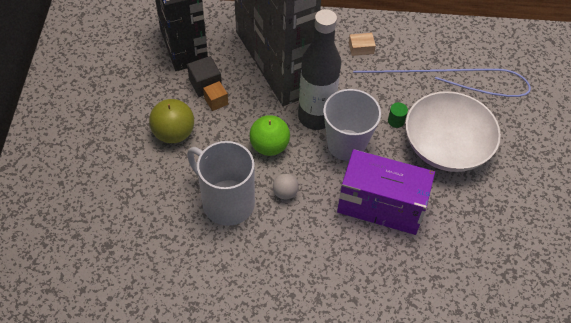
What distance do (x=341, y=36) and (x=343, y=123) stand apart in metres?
0.21

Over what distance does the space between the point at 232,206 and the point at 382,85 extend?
372 millimetres

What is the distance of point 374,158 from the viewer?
3.456ft

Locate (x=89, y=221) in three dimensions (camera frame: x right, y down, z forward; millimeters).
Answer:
(-295, 91, 1080)

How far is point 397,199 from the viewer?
3.335 feet

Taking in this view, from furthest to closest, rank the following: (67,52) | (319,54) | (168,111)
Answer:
(67,52) > (168,111) > (319,54)

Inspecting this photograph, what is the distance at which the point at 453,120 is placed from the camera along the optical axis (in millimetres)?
1187

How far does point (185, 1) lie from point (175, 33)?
70 millimetres

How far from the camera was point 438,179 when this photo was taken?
1136 millimetres

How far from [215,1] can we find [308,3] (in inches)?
14.10

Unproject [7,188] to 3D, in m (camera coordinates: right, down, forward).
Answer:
(-0.430, 0.041, 1.108)

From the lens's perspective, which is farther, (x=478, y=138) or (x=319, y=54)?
(x=478, y=138)

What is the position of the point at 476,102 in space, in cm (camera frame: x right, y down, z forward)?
(31.0, -9.6, 116.3)

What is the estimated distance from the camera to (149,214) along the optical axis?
3.571 ft

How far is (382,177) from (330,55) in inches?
7.63

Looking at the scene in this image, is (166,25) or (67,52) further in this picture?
(67,52)

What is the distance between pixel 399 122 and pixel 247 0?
318 mm

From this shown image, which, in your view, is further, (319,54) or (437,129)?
(437,129)

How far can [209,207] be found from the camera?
1053mm

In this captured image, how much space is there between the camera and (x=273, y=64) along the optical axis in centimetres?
116.6

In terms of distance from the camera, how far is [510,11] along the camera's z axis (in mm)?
1726

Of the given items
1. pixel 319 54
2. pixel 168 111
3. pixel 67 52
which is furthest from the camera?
pixel 67 52

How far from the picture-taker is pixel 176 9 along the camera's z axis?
112.2 centimetres
